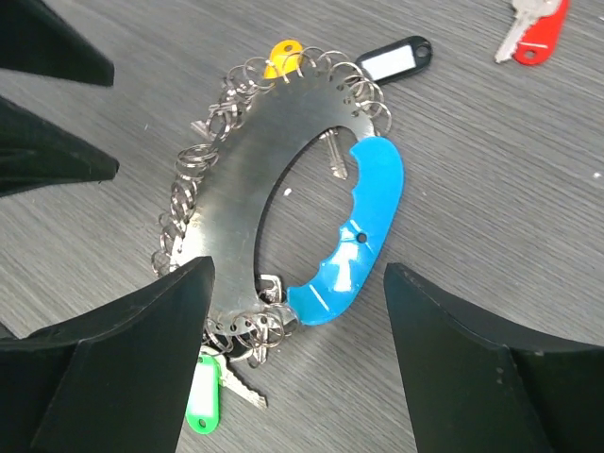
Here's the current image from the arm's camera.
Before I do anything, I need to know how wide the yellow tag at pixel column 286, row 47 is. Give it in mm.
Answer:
19 millimetres
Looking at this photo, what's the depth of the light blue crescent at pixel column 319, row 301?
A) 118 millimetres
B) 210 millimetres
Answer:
B)
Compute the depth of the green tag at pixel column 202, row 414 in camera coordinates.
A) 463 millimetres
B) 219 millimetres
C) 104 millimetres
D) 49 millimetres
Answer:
B)
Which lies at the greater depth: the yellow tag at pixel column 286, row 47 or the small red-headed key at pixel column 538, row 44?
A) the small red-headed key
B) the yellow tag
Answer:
B)
